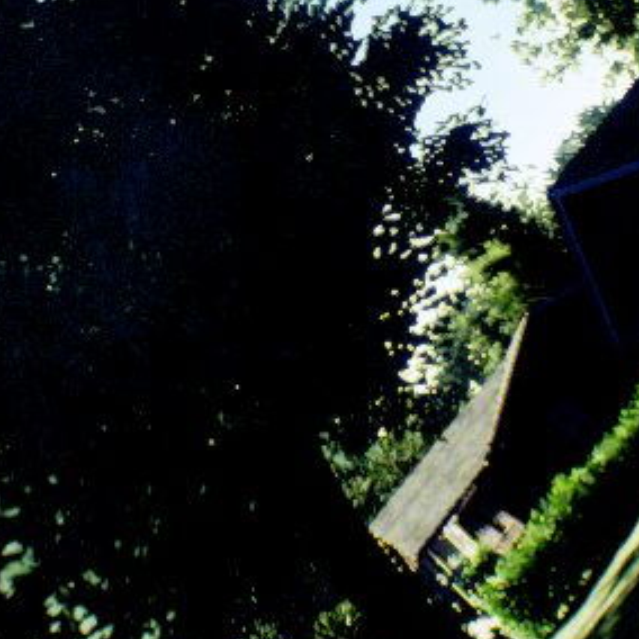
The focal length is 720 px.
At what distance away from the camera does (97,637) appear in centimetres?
1187

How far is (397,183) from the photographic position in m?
24.2

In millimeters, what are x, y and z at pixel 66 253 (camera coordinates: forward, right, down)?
(11999, -4334, -1211)

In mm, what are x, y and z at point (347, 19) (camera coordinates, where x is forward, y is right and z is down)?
(19569, 828, -8753)

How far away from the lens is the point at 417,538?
30253 millimetres

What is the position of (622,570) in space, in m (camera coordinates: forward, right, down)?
(23.07, 8.33, 6.54)

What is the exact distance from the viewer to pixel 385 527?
110 ft

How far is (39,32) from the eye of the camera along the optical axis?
10.5 metres

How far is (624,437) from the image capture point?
28204 mm

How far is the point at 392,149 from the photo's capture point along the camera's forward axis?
23.6 meters

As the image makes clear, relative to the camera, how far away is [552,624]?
27035 millimetres

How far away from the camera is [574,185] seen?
1127 cm
